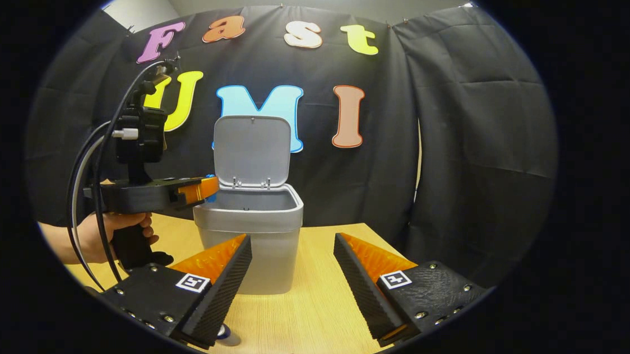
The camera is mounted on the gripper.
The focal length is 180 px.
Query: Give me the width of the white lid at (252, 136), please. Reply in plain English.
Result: Approximately 0.187 m.
